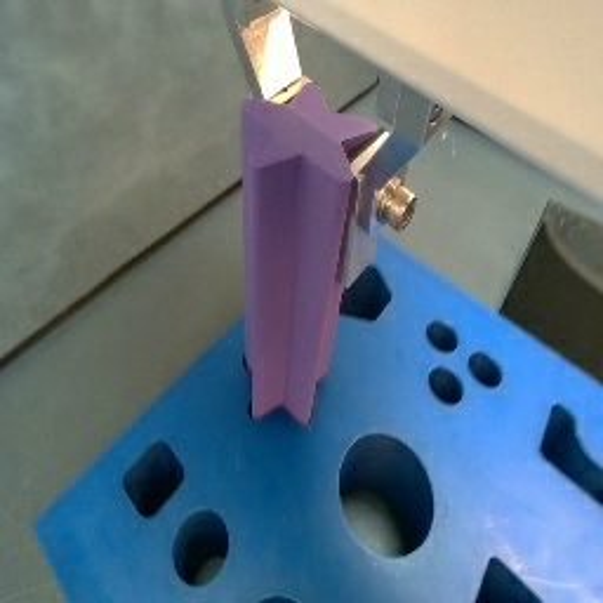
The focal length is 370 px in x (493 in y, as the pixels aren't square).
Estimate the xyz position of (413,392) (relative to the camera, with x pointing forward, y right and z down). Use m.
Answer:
(0.192, 0.062, 0.034)

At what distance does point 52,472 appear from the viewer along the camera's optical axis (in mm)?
212

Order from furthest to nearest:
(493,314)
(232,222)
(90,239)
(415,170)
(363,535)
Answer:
(415,170) > (232,222) > (90,239) > (493,314) > (363,535)

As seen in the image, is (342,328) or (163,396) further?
(342,328)

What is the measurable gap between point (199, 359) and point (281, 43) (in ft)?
0.405

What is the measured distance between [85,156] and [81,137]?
1.1cm

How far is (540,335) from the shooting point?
0.882 ft

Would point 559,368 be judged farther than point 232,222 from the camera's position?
No

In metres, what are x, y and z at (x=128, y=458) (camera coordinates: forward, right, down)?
(0.167, -0.076, 0.053)

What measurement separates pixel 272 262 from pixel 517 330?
0.552 feet

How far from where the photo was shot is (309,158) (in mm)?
106

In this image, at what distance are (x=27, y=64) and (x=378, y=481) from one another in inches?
12.53

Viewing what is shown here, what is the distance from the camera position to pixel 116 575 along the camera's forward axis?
0.465 ft

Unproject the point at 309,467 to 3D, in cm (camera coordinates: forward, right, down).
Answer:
(16.8, 0.7, 5.6)

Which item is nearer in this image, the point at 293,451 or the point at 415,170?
the point at 293,451

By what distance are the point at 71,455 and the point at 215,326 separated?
0.109m

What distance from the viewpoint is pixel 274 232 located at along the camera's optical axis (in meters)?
0.118

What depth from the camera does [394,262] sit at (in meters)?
0.244

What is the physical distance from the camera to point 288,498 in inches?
6.30

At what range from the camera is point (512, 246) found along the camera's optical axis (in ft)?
1.118

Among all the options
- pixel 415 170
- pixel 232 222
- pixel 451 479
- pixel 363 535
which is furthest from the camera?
pixel 415 170

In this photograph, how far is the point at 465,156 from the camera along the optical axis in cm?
42.5

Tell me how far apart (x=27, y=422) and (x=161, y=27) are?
0.266 metres
